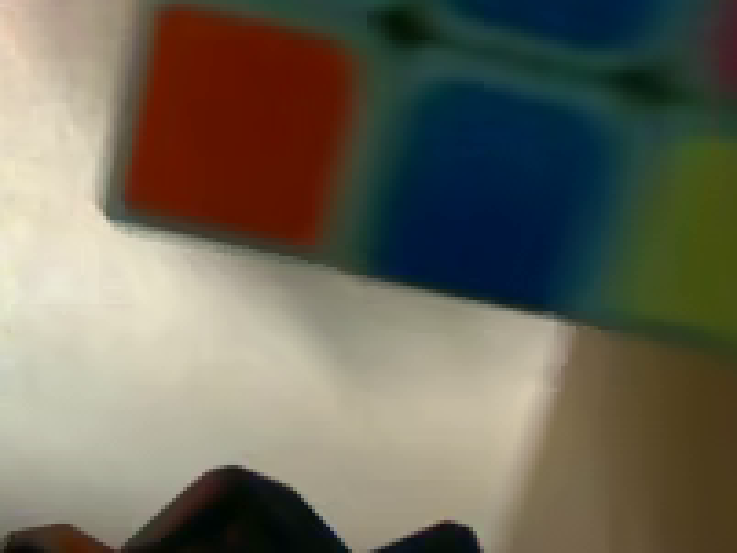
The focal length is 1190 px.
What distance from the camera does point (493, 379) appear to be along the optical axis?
5.75 inches

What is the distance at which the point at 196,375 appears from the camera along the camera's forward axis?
141mm

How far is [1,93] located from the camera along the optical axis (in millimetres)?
130

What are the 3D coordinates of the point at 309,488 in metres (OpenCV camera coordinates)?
(-0.008, 0.027, 0.148)

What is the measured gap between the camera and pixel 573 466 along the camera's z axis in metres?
0.148

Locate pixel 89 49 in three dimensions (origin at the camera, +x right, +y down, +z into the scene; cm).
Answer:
(-3.1, -2.5, 12.9)

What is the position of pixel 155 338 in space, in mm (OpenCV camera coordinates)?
(-25, 7, 140)

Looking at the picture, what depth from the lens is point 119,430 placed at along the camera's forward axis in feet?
0.468

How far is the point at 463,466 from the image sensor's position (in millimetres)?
149

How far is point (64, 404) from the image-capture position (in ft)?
0.462

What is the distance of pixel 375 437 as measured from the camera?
146 mm

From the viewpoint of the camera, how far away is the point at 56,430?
0.142 m
